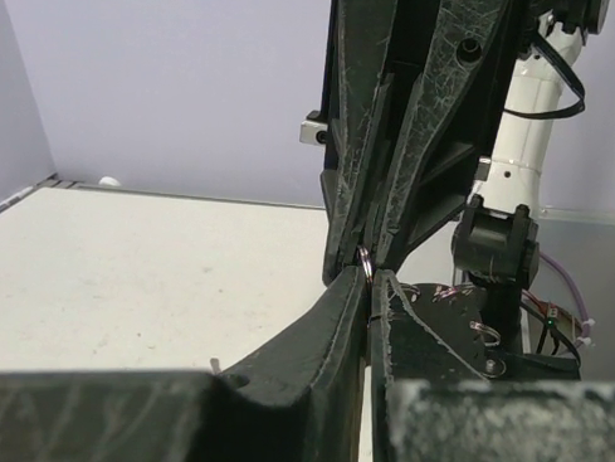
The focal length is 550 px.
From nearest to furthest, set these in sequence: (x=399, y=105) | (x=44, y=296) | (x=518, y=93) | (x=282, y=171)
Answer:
(x=399, y=105) < (x=518, y=93) < (x=44, y=296) < (x=282, y=171)

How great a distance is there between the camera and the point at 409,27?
0.176m

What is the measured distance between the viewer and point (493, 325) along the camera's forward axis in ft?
1.834

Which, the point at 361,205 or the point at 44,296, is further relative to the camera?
the point at 44,296

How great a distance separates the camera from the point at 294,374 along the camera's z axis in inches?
3.09

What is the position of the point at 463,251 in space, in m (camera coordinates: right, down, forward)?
(0.153, 0.020, 0.520)

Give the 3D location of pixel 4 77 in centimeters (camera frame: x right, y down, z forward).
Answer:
(-48.1, -24.8, 94.4)

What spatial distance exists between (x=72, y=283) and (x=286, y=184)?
36.0 centimetres

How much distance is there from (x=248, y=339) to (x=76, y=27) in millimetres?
612

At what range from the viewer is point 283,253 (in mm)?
766

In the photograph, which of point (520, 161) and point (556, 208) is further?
point (556, 208)

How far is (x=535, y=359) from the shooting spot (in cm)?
54.1

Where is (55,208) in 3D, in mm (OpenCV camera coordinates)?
(-394, -37, 928)

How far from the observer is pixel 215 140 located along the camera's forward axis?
3.087ft

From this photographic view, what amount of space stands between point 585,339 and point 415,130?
501 millimetres

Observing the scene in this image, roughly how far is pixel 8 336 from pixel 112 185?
16.88 inches

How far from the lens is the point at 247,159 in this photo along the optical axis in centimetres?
94.1

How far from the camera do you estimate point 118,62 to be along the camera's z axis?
0.923 metres

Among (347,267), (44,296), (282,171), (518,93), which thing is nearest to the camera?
(347,267)

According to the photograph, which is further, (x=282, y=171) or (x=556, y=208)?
(x=282, y=171)

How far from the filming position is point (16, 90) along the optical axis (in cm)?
97.3

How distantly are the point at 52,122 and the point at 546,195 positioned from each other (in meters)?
0.858

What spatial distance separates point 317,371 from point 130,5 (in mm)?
909
